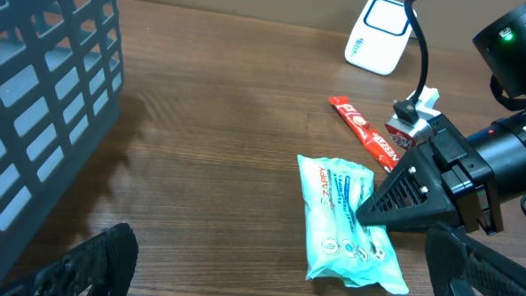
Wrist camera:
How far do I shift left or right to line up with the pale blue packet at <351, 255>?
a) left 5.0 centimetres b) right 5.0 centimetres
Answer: b)
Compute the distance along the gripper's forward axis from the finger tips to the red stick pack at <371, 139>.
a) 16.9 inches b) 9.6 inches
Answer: b)
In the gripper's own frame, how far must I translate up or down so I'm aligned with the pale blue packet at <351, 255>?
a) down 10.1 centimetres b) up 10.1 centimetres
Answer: a)
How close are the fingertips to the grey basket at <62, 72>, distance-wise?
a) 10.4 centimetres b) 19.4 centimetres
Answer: b)
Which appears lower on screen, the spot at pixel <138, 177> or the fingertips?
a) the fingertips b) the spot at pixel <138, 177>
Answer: a)
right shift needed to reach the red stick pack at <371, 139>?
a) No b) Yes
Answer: b)
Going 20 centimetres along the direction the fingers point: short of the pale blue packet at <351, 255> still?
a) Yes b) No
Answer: b)
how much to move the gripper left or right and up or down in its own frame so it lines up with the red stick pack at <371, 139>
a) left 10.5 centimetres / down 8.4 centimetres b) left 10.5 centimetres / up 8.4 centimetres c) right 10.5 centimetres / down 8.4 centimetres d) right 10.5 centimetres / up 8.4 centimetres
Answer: c)
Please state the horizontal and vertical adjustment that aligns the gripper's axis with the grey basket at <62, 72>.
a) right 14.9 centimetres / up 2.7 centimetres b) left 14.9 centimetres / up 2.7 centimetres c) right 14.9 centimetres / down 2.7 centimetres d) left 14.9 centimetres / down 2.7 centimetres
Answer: b)
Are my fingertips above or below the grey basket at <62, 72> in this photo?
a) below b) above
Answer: a)
